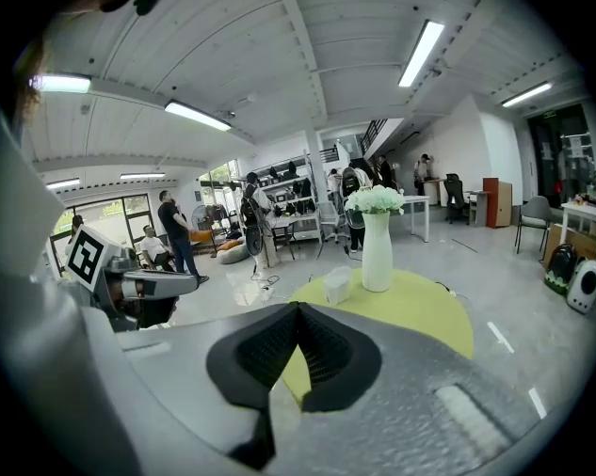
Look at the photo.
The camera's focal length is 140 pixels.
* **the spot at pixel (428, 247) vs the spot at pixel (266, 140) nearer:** The spot at pixel (428, 247).
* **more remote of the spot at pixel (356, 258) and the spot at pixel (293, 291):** The spot at pixel (356, 258).
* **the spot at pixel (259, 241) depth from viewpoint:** 2.1 metres.
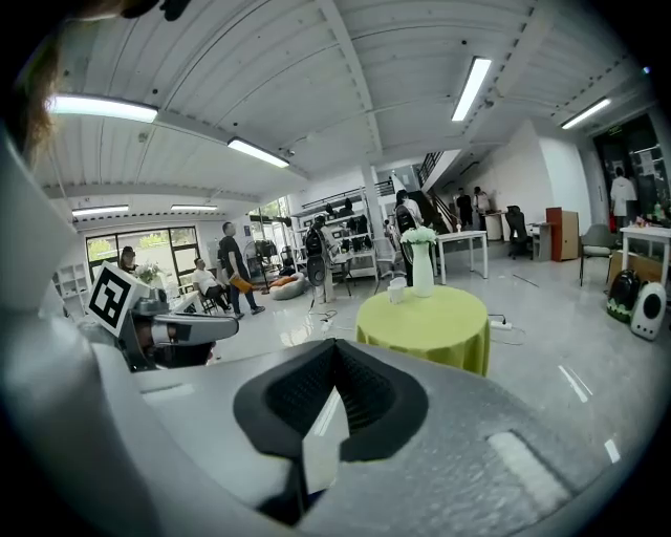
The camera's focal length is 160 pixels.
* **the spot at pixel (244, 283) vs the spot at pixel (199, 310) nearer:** The spot at pixel (199, 310).
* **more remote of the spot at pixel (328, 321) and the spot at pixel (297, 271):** The spot at pixel (297, 271).
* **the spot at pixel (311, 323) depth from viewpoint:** 2.0 metres.
